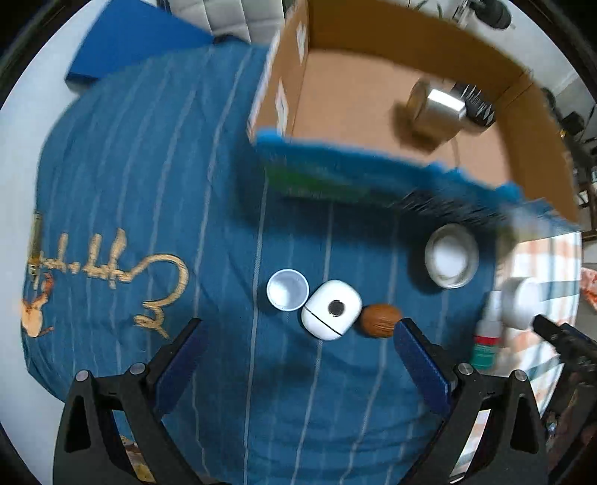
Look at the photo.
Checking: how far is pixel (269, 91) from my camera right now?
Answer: 12.7 cm
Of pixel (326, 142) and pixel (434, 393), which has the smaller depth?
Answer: Pixel (434, 393)
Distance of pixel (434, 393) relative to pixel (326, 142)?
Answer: 22.5 cm
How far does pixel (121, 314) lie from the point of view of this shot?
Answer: 21.5 cm
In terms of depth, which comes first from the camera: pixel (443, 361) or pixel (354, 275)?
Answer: Pixel (443, 361)
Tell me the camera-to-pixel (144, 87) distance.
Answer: 22.0 cm
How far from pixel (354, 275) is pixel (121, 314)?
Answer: 27.7 cm
